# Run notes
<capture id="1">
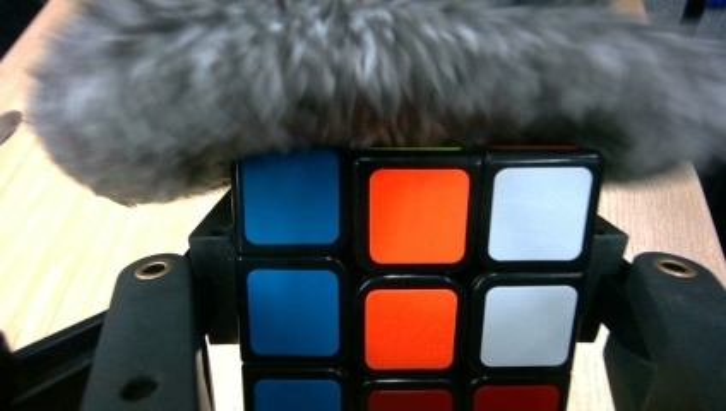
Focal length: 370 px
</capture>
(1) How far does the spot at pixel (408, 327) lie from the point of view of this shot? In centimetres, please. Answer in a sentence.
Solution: It's roughly 6.8 cm from the lens.
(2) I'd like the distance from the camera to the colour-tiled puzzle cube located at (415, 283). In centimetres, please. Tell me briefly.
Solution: Roughly 6.6 cm from the viewpoint.
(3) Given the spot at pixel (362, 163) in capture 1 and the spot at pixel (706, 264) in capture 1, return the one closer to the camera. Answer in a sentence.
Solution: That would be the spot at pixel (362, 163) in capture 1.
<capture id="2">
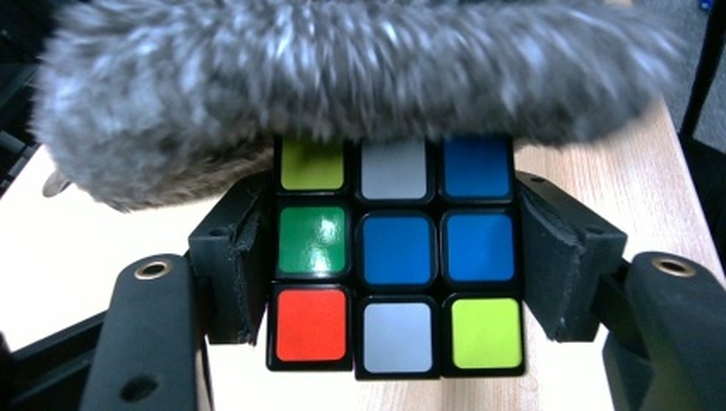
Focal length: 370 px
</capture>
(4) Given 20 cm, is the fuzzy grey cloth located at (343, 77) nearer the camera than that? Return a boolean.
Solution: true
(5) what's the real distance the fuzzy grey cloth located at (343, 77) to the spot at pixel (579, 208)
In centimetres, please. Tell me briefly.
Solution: Around 5.9 cm.
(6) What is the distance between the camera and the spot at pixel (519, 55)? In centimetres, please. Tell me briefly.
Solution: Close to 8.1 cm.
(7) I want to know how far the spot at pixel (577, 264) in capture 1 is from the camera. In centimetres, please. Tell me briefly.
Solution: Depth: 6.5 cm.
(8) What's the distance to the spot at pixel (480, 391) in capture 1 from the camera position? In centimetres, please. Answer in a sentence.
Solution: I'd estimate 7.1 cm.
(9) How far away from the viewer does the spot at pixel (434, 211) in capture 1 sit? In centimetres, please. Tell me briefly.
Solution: Looks like 6.3 cm.
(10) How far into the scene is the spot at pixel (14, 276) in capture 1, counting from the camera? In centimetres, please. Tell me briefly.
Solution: About 24.6 cm from the camera.
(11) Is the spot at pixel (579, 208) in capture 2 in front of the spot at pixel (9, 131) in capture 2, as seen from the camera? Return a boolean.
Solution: true
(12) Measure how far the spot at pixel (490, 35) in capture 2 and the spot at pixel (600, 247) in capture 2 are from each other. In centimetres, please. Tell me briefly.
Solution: Somewhere around 5.0 cm.
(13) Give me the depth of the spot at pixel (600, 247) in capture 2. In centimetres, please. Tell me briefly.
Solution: Close to 7.0 cm.
